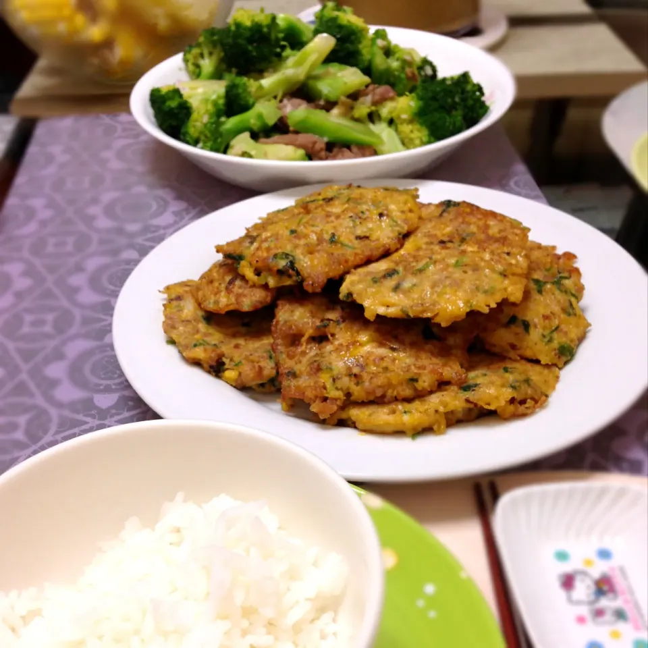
Jaw opening for the broccoli floret near (x=207, y=114)?
41 millimeters
What's the depth to the crab cake near (x=460, y=400)?
418 millimeters
Need depth of the broccoli floret near (x=207, y=114) from the camera.
591 millimeters
